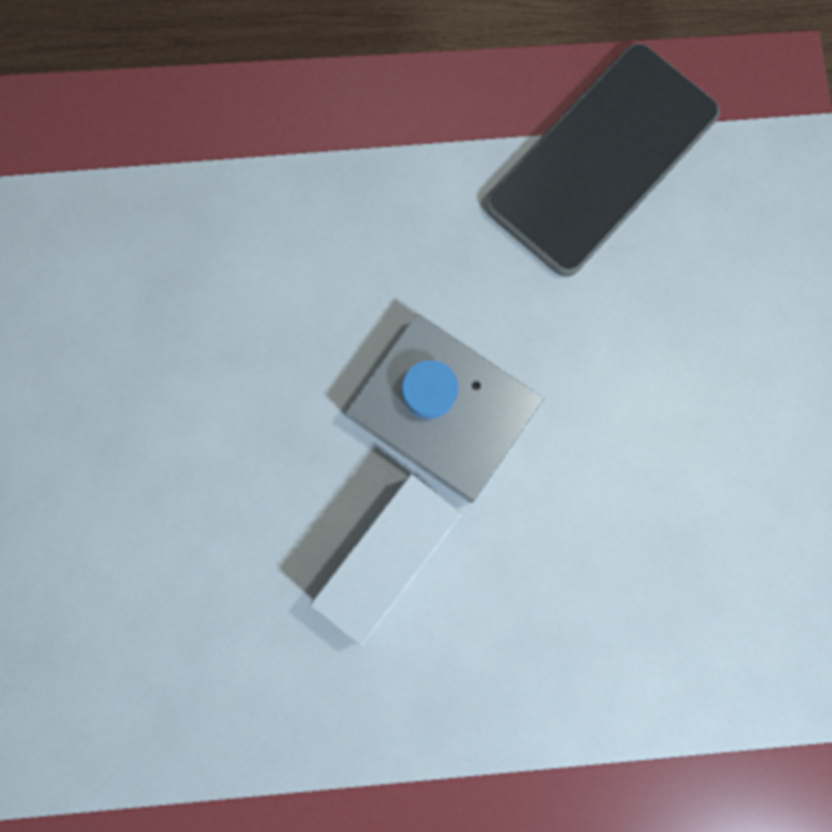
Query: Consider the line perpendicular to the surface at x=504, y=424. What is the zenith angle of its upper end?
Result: Approximately 0 degrees
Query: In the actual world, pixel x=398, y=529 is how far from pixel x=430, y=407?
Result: Approximately 6.4 cm
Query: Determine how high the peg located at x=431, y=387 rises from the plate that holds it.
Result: Approximately 1.2 cm
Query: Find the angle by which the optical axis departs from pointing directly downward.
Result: Approximately 10 degrees
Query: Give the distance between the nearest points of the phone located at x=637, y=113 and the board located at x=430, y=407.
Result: Approximately 6.9 cm
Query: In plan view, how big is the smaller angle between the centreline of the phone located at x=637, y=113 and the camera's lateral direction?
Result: Approximately 48 degrees
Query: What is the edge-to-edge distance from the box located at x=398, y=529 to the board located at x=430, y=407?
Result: Approximately 0.8 cm
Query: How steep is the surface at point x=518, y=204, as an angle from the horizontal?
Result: Approximately 0 degrees
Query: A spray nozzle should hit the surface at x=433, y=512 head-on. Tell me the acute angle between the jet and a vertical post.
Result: Approximately 0 degrees
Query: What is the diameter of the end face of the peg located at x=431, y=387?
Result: Approximately 2.9 cm
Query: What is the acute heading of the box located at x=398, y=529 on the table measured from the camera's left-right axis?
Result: Approximately 53 degrees
